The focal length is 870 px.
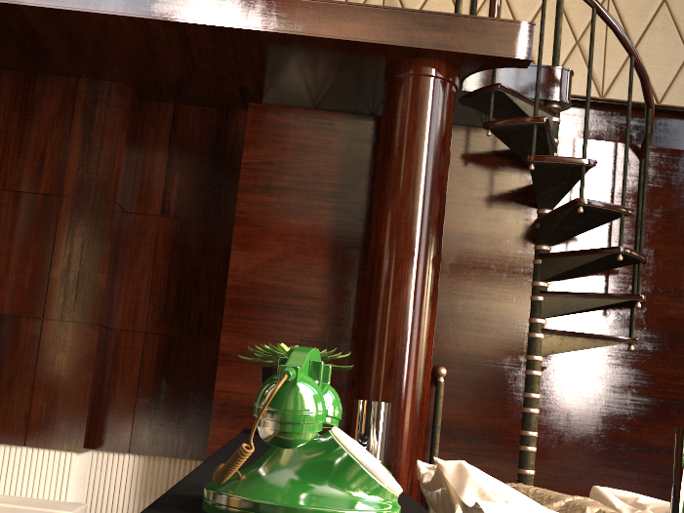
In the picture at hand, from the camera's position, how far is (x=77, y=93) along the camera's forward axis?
4.29 m

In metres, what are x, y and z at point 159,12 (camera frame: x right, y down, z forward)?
(-0.75, -1.00, 3.54)

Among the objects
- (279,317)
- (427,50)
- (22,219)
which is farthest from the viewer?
(22,219)

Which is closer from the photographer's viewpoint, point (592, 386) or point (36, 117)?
point (592, 386)

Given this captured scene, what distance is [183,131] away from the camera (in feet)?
14.9

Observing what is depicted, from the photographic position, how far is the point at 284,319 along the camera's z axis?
3.86 m

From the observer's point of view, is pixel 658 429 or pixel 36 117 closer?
pixel 658 429

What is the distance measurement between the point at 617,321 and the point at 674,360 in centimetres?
31

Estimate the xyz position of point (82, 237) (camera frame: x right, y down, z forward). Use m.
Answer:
(-1.27, -0.09, 4.17)

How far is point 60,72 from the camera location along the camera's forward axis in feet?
14.0

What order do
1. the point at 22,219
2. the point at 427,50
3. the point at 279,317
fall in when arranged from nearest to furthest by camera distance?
1. the point at 427,50
2. the point at 279,317
3. the point at 22,219

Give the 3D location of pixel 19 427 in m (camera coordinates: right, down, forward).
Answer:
(-1.53, 0.81, 4.01)

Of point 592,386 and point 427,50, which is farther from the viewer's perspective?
point 592,386

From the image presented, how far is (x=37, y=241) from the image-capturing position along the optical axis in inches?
164

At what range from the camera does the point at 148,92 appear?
14.5 feet

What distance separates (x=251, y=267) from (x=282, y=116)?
72cm

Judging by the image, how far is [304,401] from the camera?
59 cm

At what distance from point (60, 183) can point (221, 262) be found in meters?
0.89

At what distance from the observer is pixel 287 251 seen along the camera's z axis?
3.91m

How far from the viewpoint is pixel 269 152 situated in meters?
3.97

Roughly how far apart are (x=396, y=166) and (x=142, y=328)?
162 centimetres

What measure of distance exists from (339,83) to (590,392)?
1809 millimetres

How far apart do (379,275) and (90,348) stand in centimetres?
150
